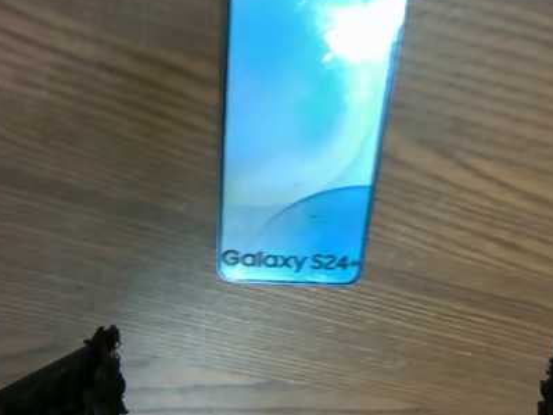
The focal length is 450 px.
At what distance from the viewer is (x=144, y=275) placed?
245 millimetres

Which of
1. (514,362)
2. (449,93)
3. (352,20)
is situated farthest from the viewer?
(514,362)

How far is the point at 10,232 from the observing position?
235 mm

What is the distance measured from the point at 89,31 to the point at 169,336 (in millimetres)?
157

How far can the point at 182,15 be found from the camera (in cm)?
20.0

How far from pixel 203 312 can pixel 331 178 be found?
4.10 inches

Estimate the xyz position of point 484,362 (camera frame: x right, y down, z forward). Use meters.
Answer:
(0.133, 0.100, 0.273)

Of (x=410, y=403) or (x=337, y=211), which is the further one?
(x=410, y=403)

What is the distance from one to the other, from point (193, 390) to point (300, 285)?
92 millimetres

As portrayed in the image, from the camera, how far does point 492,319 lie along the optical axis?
0.262 metres

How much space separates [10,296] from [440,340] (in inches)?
9.34

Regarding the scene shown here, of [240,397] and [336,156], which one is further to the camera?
[240,397]

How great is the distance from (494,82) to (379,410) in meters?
0.211

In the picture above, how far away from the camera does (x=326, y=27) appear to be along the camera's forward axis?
19.3 cm

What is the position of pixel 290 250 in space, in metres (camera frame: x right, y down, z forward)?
(0.008, 0.022, 0.231)

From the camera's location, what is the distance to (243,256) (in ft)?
0.764

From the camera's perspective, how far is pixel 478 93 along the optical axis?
0.697ft

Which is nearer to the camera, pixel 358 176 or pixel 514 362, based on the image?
pixel 358 176

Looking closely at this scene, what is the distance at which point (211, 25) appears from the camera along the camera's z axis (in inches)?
7.93

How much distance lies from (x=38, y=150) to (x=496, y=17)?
0.221 meters

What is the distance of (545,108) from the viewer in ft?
0.707

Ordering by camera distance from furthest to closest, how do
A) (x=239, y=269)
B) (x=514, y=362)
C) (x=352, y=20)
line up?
(x=514, y=362) → (x=239, y=269) → (x=352, y=20)

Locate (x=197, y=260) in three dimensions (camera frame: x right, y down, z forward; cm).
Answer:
(-4.0, 2.7, 24.2)
